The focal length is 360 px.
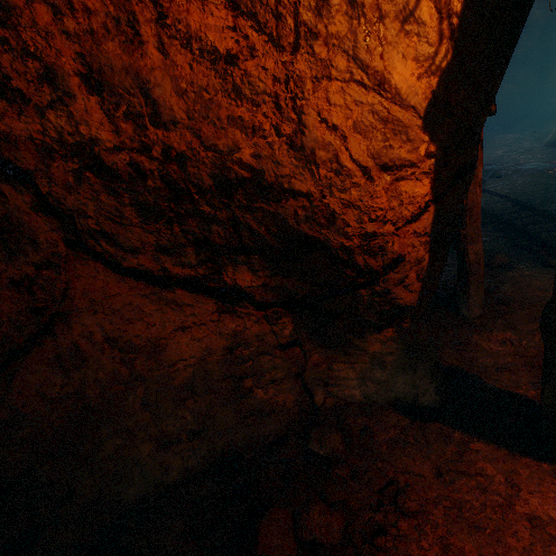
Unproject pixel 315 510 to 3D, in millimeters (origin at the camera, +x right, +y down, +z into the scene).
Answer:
(227, 1342, 2156)

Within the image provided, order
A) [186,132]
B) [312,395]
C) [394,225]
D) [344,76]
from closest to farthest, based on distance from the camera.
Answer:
[344,76] < [186,132] < [394,225] < [312,395]

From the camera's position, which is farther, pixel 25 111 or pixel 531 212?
pixel 531 212

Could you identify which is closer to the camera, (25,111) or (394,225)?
(25,111)

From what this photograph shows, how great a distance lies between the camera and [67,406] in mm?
2335

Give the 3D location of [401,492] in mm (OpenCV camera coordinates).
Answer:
(782, 1335, 2276)

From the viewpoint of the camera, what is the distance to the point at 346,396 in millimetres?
3211

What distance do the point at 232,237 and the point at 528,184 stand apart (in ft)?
26.8

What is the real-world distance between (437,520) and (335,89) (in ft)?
8.08

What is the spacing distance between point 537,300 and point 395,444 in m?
2.38

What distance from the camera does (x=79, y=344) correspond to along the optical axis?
2311 millimetres

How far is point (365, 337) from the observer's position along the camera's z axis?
276 cm

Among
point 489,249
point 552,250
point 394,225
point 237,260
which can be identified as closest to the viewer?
point 394,225

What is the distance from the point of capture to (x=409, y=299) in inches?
97.4

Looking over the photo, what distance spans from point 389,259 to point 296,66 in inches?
47.8

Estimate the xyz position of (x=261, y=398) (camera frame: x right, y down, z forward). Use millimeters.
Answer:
(-113, 920, 2841)

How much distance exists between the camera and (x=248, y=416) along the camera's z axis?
2.84 meters

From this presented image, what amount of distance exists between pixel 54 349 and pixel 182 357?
741mm

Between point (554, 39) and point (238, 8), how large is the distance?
82.4ft

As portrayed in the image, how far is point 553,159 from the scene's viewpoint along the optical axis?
958cm

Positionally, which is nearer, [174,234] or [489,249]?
[174,234]

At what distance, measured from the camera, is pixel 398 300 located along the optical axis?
96.8 inches

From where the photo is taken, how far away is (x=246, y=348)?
263 cm
